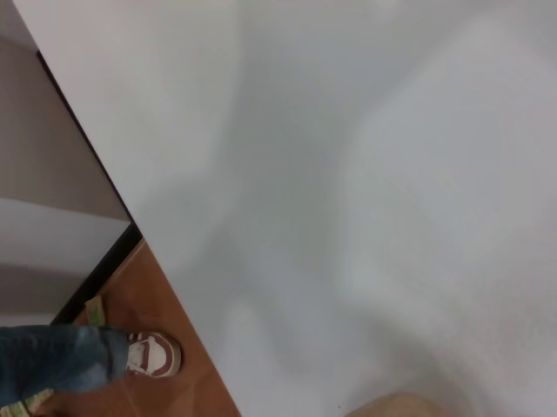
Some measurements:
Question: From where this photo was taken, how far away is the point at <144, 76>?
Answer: 36.2 centimetres

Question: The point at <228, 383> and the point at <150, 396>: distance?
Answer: 118.9 centimetres

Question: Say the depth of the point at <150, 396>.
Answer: 136.5 centimetres

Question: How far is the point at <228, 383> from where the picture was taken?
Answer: 28.5 centimetres

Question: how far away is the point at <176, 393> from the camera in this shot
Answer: 131.7 centimetres

